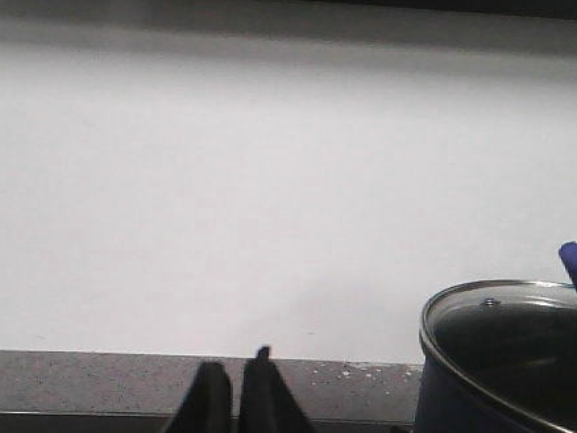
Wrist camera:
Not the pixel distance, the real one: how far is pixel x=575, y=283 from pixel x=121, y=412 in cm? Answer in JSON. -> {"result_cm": 33}
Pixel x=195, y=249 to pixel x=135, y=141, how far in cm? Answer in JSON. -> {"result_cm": 10}
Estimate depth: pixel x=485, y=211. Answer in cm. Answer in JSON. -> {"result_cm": 56}
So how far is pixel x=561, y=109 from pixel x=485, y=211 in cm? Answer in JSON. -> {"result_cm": 10}
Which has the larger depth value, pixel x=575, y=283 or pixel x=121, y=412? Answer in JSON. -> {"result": "pixel x=121, y=412"}
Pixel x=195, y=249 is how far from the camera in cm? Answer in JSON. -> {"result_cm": 54}
